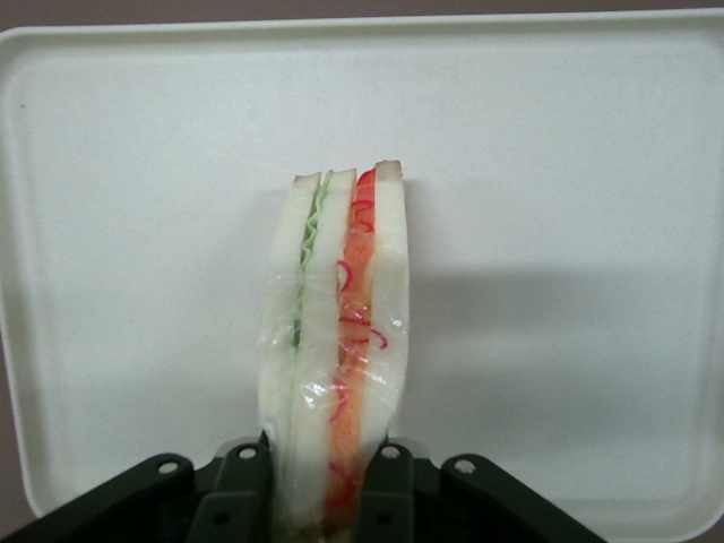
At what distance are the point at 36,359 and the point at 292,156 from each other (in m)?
0.176

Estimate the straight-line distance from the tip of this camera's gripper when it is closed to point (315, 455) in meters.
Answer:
0.053

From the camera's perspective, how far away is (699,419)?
232 millimetres

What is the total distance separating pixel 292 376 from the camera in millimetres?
123

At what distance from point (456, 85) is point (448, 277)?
0.094 meters

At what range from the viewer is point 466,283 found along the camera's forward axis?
22.4 cm

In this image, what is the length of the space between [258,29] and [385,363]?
0.175 meters

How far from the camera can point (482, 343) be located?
9.01 inches

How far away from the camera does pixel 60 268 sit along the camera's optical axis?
0.228 m

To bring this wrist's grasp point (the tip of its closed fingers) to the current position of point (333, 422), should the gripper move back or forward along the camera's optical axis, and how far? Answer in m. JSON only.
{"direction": "back", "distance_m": 0.049}

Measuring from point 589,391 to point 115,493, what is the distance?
0.221 meters

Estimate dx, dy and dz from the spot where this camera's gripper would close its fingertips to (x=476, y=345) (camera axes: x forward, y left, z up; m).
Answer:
(0.066, -0.070, 0.017)

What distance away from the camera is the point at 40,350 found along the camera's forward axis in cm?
23.5

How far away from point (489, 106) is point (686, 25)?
9.6 cm

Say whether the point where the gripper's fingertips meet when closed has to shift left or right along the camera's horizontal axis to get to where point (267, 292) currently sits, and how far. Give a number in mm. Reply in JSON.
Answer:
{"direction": "left", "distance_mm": 19}

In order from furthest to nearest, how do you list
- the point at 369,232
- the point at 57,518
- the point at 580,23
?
the point at 580,23
the point at 369,232
the point at 57,518

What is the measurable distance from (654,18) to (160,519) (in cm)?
27.5

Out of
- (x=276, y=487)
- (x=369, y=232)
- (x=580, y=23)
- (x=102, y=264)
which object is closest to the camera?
(x=276, y=487)

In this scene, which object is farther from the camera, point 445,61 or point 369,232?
point 445,61

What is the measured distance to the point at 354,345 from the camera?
12.5 centimetres

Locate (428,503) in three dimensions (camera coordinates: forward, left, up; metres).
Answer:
(0.105, -0.015, -0.055)

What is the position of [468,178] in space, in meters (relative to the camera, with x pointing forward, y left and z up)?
(0.217, -0.051, 0.049)

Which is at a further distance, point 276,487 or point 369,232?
point 369,232

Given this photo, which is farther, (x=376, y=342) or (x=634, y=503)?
(x=634, y=503)

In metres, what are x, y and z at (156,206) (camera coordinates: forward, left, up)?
(0.222, 0.106, 0.036)

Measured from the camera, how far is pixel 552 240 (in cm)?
22.0

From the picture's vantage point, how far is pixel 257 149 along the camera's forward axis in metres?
0.217
